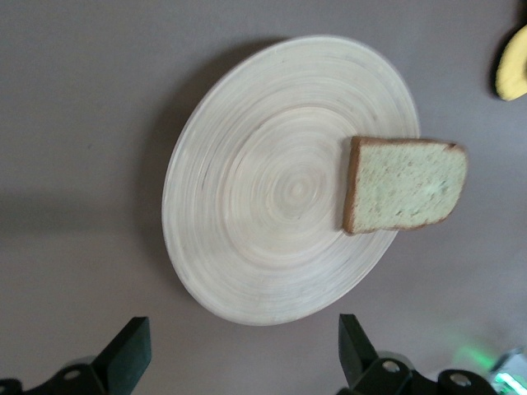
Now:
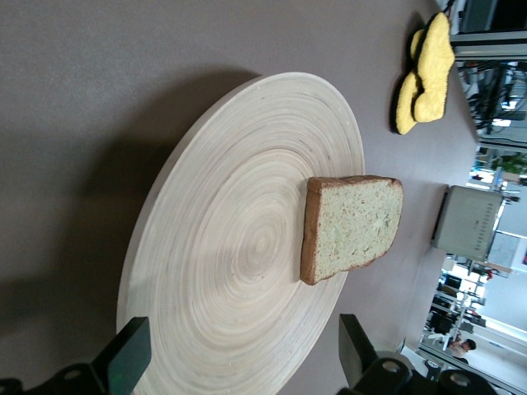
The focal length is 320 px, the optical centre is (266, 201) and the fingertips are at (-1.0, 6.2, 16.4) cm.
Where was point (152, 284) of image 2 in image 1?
[188, 195]
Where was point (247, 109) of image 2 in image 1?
[268, 70]
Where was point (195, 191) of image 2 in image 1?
[224, 133]
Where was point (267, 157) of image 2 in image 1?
[300, 113]
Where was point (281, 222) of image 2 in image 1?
[320, 173]
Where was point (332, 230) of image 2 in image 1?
[372, 188]
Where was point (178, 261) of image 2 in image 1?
[213, 184]
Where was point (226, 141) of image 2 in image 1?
[250, 96]
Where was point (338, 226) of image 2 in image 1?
[379, 185]
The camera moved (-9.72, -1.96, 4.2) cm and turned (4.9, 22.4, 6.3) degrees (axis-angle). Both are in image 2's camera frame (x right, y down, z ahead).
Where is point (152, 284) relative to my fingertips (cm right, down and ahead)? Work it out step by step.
Same point in image 1: (188, 195)
Lens distortion: small
With the camera's turn undone = (188, 195) rotated by (-4.9, -22.4, -6.3) degrees = (34, 243)
Parallax in x = 34 - 152 = -118 px
Pixels from centre = 34 - 266 = -232 px
Depth = (focal length * move right - pixels from centre * move ahead) / parallax = (320 * (-9.72) - (-232) * 4.2) / (-118) = (-3110.4 - (-974.4)) / (-118) = -2136 / (-118) = 18.1 cm
Right of the camera = (x - centre x) * depth / focal length = (152 - 266) * 18.1 / 320 = -6.4 cm
Down from the camera = (y - centre y) * depth / focal length = (284 - 201) * 18.1 / 320 = 4.7 cm
From the fingertips = (right, down, depth) - fingertips = (-6.4, 4.7, 18.1) - (-1.0, 6.2, 16.4) = (-5.4, -1.5, 1.7) cm
Would closing now pinch that exact spot? no
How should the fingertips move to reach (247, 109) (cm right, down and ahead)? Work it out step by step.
Same point in image 1: (268, 70)
Lens distortion: small
With the camera's turn undone = (268, 70) rotated by (-4.9, -22.4, -6.3) degrees = (124, 99)
Parallax in x = 124 - 247 = -123 px
Pixels from centre = 124 - 266 = -142 px
Depth = (focal length * move right - pixels from centre * move ahead) / parallax = (320 * (-9.72) - (-142) * 4.2) / (-123) = (-3110.4 - (-596.4)) / (-123) = -2514 / (-123) = 20.4 cm
Right of the camera = (x - centre x) * depth / focal length = (247 - 266) * 20.4 / 320 = -1.2 cm
Down from the camera = (y - centre y) * depth / focal length = (109 - 201) * 20.4 / 320 = -5.9 cm
From the fingertips = (right, down, depth) - fingertips = (-1.2, -5.9, 20.4) - (-1.0, 6.2, 16.4) = (-0.2, -12.1, 4.0) cm
Would closing now pinch that exact spot? no
